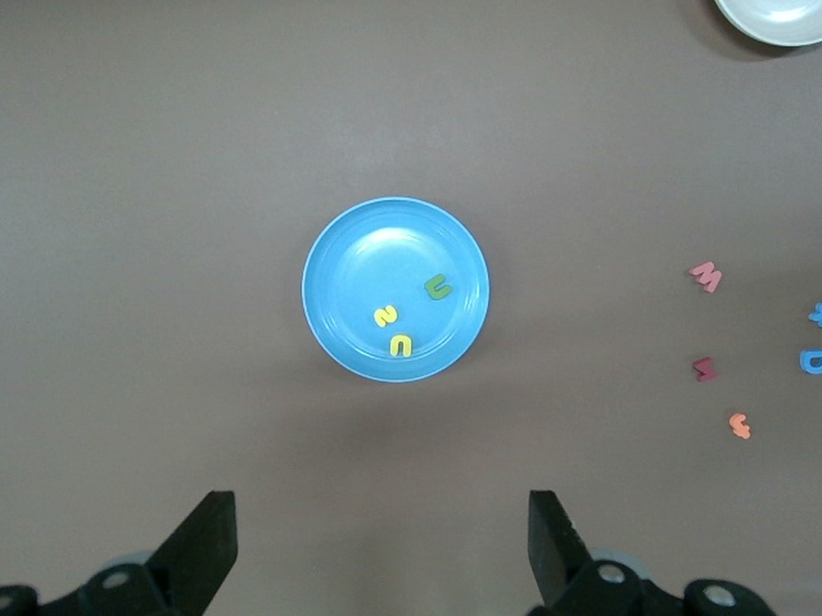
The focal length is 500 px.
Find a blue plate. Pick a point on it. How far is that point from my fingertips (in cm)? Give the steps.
Where the fingertips would meet: at (383, 501), depth ≈ 16.4 cm
Blue plate: at (394, 276), depth ≈ 54.4 cm
Forward = object depth − fingertip depth = 54.4 − 16.4 = 38.0 cm
Right of the fingertips ≈ -1.2 cm
Down from the fingertips ≈ -10.3 cm
Straight-line distance = √(forward² + right² + down²) = √(38.0² + (-1.2)² + (-10.3)²) = 39.4 cm
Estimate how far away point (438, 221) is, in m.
0.526
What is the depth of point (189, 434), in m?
0.568
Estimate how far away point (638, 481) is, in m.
0.599
